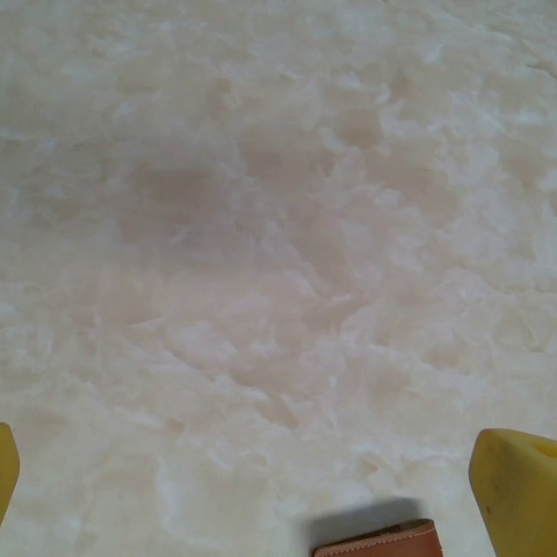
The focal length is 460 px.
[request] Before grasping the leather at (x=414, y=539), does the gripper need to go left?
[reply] No
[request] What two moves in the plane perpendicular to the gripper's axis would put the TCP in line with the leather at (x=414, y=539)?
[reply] 9.6 centimetres right / 16.9 centimetres down
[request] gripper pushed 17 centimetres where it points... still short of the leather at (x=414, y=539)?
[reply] No
